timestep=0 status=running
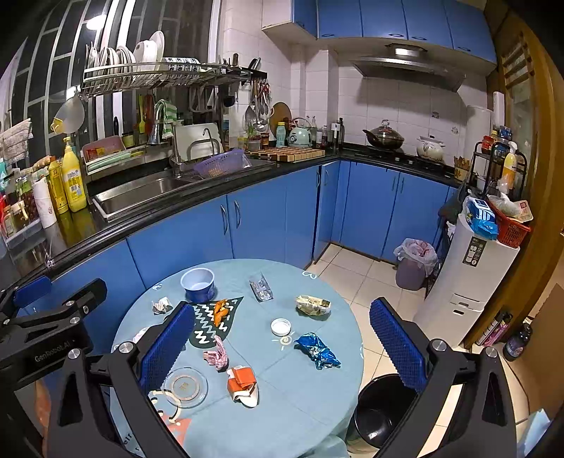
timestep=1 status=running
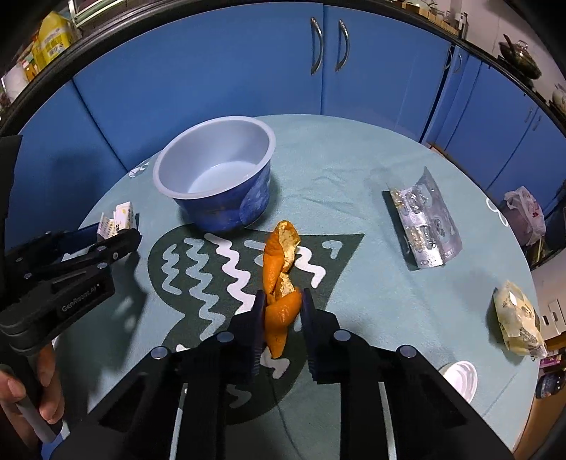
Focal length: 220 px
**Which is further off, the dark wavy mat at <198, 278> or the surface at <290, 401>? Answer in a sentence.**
Between the dark wavy mat at <198, 278> and the surface at <290, 401>, the one lying at greater depth is the dark wavy mat at <198, 278>.

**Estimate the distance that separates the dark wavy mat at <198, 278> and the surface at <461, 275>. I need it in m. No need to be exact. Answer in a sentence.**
As the crow flies, the dark wavy mat at <198, 278> to the surface at <461, 275> is 0.20 meters.

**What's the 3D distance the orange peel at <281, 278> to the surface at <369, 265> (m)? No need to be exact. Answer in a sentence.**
Taking depth into account, the orange peel at <281, 278> and the surface at <369, 265> are 0.06 meters apart.

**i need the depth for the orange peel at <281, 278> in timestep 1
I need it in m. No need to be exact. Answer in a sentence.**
Seen from the camera, the orange peel at <281, 278> in timestep 1 lies at a depth of 0.12 meters.

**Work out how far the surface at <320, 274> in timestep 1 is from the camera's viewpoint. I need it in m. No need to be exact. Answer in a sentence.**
The z-distance from the camera to the surface at <320, 274> in timestep 1 is 0.14 meters.

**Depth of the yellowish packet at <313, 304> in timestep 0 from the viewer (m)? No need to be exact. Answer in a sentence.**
Looking through the camera, the yellowish packet at <313, 304> in timestep 0 is about 0.44 meters away.

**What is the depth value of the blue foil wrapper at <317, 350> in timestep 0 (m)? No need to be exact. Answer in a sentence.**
Seen from the camera, the blue foil wrapper at <317, 350> in timestep 0 lies at a depth of 0.35 meters.

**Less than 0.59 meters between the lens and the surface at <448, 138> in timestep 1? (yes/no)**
No.

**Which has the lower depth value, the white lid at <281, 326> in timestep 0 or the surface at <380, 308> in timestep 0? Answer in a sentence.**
Looking at the white lid at <281, 326> in timestep 0 and the surface at <380, 308> in timestep 0, the camera sits closer to the surface at <380, 308> in timestep 0.

